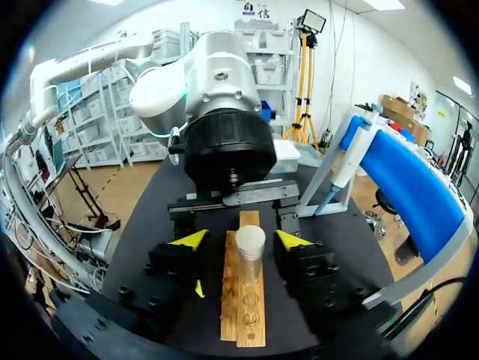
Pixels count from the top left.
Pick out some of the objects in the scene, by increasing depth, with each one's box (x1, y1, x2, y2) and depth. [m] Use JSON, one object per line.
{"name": "clear tube with white cap", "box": [236, 225, 266, 286], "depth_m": 0.119}
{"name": "white plastic box", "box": [270, 140, 301, 173], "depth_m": 0.507}
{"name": "white plastic box", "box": [252, 56, 284, 85], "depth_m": 1.348}
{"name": "white plastic box", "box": [116, 86, 132, 105], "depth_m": 1.457}
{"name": "white metal shelf", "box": [257, 84, 290, 92], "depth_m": 1.469}
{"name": "yellow tripod", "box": [283, 34, 319, 151], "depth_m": 1.625}
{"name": "white plastic box", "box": [118, 110, 141, 134], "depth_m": 1.641}
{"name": "white plastic box", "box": [144, 138, 167, 158], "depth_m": 1.908}
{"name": "white plastic box", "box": [129, 138, 148, 156], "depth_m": 1.912}
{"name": "white metal shelf", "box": [130, 154, 166, 162], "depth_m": 1.997}

